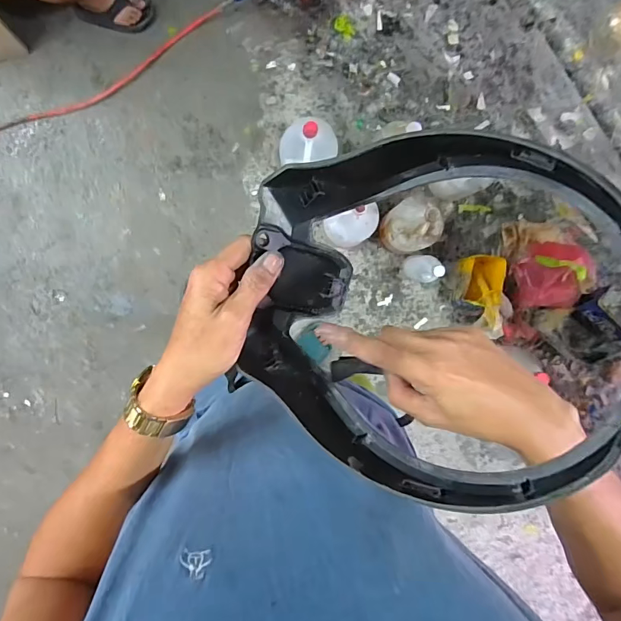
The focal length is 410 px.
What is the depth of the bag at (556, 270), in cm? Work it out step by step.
Opposite edges: (508, 274), (595, 274)
Physical size ≈ 27.6 cm
Size in the image = 595 - 508 = 87 px
Depth = focal length × physical size / size in the image = 410 × 27.6 / 87 = 130.1 cm
